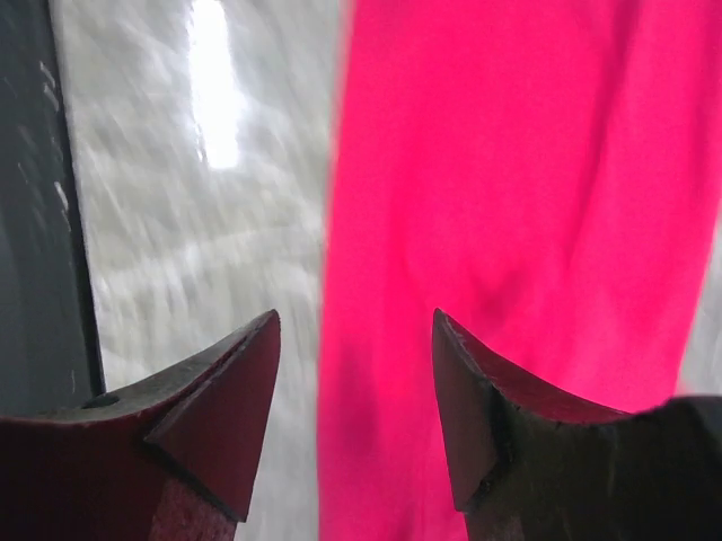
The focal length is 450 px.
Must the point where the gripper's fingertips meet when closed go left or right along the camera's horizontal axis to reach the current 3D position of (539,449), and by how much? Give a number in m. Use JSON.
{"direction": "right", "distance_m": 0.026}

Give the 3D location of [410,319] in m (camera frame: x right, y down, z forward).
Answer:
(0.023, 0.030, 0.257)

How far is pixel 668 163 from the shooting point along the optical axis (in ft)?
0.851

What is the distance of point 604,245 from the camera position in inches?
10.27

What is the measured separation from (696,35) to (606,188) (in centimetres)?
10.0

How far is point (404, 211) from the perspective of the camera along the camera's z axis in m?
0.251

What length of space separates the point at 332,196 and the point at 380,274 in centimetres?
5.2

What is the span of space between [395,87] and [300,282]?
0.122 m

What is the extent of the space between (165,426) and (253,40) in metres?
0.229

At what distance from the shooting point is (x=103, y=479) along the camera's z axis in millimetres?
56

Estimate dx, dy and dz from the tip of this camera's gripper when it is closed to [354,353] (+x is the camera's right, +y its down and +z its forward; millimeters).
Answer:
(-3, 30, 106)

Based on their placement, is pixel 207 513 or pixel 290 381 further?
pixel 290 381

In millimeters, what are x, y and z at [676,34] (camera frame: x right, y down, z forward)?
(174, -133, 250)

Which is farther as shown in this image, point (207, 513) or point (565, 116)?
point (565, 116)

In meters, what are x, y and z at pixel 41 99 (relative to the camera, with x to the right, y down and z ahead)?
(-0.176, -0.090, 0.235)

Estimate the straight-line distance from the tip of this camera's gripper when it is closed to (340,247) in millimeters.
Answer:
108

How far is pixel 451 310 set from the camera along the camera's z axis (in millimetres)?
258

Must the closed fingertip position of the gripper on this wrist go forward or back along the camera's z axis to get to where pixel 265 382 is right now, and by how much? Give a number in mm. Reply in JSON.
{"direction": "back", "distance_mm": 18}

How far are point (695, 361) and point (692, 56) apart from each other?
0.185 m

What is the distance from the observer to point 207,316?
0.839ft

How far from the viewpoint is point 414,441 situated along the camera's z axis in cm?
26.2

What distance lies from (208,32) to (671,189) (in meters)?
0.280

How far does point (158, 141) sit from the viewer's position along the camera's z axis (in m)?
0.243

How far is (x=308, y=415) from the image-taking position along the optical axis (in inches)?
10.52

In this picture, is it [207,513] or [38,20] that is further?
[38,20]
